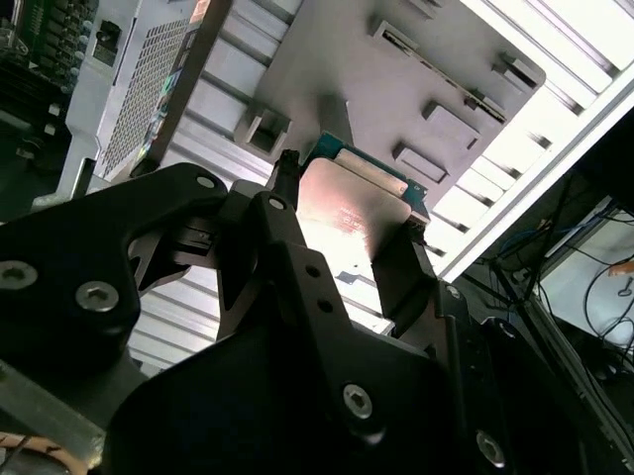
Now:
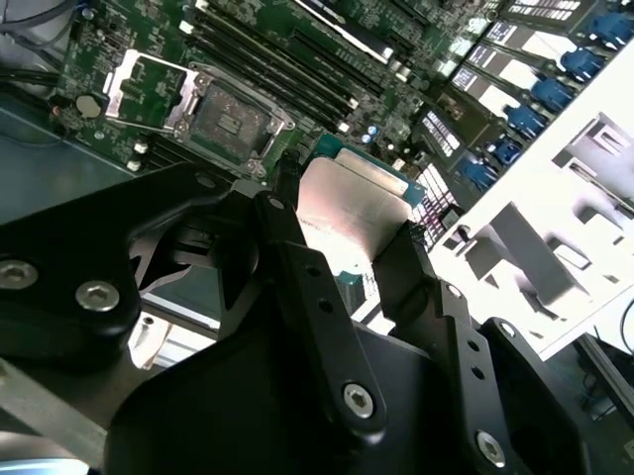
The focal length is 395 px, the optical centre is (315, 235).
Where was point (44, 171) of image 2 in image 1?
out of view
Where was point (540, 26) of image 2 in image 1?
out of view
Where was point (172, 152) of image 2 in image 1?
out of view
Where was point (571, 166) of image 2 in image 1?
[385, 36]
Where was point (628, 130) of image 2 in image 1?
out of view
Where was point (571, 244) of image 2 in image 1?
[421, 151]
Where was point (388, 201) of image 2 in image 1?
moved
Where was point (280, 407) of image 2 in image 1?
on the gripper
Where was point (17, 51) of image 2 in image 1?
out of view
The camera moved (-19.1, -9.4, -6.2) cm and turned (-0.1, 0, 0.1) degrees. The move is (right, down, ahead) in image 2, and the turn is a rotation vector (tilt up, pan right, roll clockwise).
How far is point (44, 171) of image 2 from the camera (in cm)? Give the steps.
In image 1: out of view, so can't triangulate
Depth by eye ≈ 31.2 cm
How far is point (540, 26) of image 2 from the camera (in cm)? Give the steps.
In image 1: out of view, so can't triangulate
Depth by eye ≈ 26.1 cm
